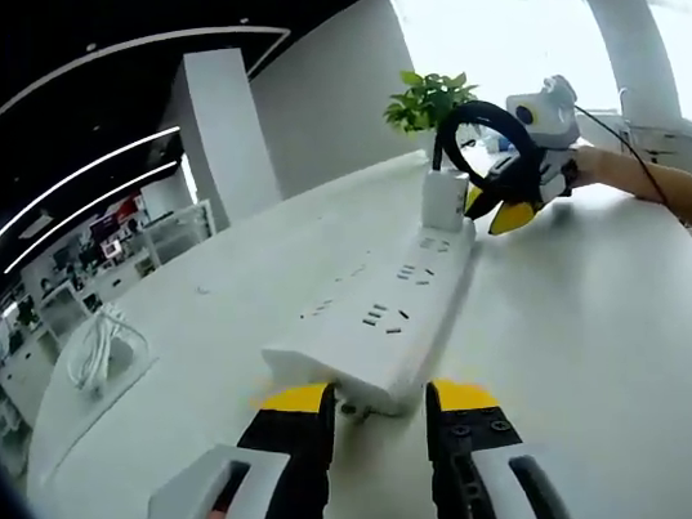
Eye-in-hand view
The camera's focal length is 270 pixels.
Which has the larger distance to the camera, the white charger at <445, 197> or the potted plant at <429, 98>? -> The potted plant
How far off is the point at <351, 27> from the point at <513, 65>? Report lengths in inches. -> About 64.9 inches
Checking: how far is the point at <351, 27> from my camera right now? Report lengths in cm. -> About 204.4 centimetres
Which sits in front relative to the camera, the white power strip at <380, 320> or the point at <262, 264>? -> The white power strip at <380, 320>
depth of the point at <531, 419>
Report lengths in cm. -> About 8.4 centimetres
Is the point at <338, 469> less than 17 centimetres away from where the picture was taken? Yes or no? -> Yes
